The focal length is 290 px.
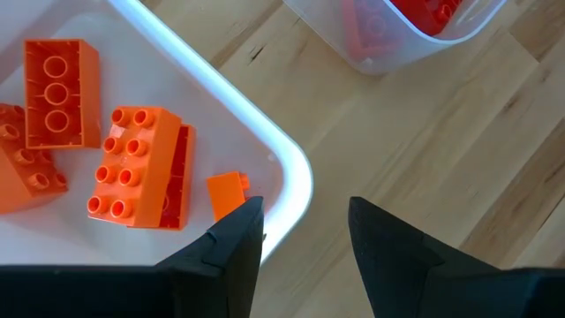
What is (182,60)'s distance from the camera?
0.631 feet

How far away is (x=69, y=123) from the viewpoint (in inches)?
6.58

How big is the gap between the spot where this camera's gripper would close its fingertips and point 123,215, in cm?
9.7

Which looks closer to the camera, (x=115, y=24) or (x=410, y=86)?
(x=115, y=24)

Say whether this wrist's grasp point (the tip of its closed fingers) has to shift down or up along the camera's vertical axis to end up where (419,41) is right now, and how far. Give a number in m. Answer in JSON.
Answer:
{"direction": "up", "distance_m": 0.076}

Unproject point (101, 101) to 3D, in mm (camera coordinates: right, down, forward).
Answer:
(-121, -40, 188)

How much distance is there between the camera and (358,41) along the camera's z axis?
18.1 cm

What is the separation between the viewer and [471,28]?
138mm

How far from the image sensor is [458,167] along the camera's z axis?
217 mm

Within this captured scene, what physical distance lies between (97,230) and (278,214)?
4.74 inches

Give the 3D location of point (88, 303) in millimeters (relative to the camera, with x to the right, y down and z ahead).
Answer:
(-24, 18, 35)

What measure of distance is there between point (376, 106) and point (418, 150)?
46 mm

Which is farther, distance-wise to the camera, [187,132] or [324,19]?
[324,19]

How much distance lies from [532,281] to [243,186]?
0.472 ft

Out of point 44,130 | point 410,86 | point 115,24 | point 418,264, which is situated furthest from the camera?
point 410,86

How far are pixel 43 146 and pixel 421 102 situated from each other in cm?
25.1

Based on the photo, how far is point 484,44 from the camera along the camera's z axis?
22.0 cm

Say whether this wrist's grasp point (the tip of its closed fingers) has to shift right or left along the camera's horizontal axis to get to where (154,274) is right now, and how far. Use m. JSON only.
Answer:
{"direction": "left", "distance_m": 0.026}

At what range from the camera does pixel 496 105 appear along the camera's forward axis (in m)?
0.22

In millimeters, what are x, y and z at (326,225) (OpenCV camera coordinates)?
(30, 46, 205)

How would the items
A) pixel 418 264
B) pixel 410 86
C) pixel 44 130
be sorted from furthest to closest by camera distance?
pixel 410 86 > pixel 44 130 > pixel 418 264

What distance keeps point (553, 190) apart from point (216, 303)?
287 millimetres

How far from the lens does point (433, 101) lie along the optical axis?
8.48 inches

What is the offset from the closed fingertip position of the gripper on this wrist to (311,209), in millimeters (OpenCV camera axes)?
(9, 15, 95)

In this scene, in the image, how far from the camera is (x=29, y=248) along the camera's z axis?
183 mm

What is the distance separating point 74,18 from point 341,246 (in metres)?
0.24
